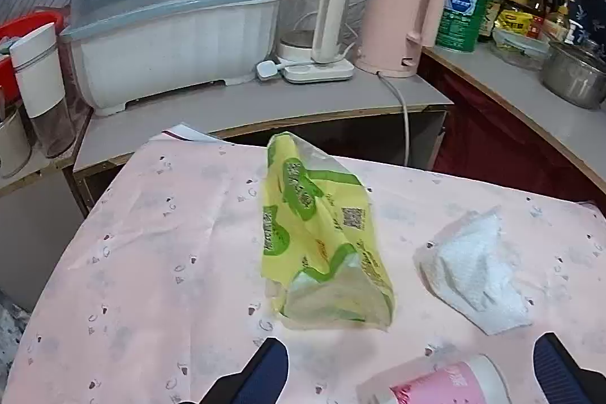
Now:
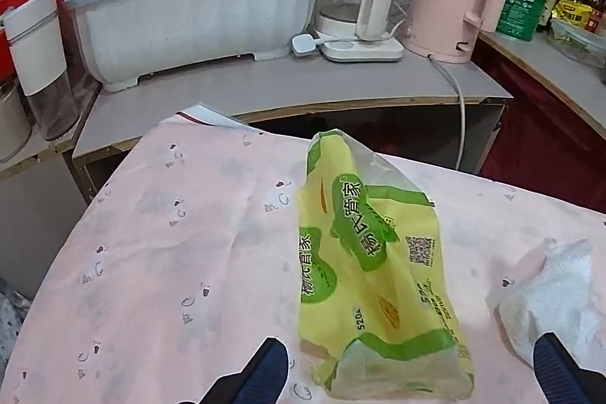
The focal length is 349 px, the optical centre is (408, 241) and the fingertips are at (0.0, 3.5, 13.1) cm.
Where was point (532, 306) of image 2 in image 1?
[442, 253]
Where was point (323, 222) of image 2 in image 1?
[279, 199]
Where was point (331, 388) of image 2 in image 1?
[284, 314]
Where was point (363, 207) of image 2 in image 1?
[302, 178]
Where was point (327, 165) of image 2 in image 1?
[280, 157]
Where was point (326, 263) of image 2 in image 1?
[282, 228]
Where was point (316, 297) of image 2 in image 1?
[275, 251]
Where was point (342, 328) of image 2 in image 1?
[293, 271]
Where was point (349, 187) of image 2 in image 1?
[292, 166]
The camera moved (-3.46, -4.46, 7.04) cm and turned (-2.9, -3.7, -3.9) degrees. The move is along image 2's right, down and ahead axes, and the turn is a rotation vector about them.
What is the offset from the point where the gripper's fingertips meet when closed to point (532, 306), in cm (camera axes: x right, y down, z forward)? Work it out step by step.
Same point in image 1: (442, 253)
Lens distortion: too large to triangulate
Estimated depth ~ 21.9 cm
Right of the camera ~ 8.3 cm
Down from the camera ~ 4.4 cm
From the fingertips = (right, down, depth) - fingertips = (8.3, 4.4, 21.9) - (0.0, 3.5, 13.1) = (8.3, 0.9, 8.8) cm
Between the fingers? no
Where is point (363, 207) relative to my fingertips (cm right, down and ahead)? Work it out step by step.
Same point in image 1: (302, 178)
Lens distortion: too large to triangulate
Estimated depth ~ 16.4 cm
Right of the camera = (x - centre x) * depth / focal length = (363 - 408) * 16.4 / 349 = -2.1 cm
Down from the camera = (y - centre y) * depth / focal length = (207 - 241) * 16.4 / 349 = -1.6 cm
From the fingertips = (right, down, depth) - fingertips = (-2.1, -1.6, 16.4) - (0.0, 3.5, 13.1) = (-2.1, -5.1, 3.3) cm
Between the fingers? no
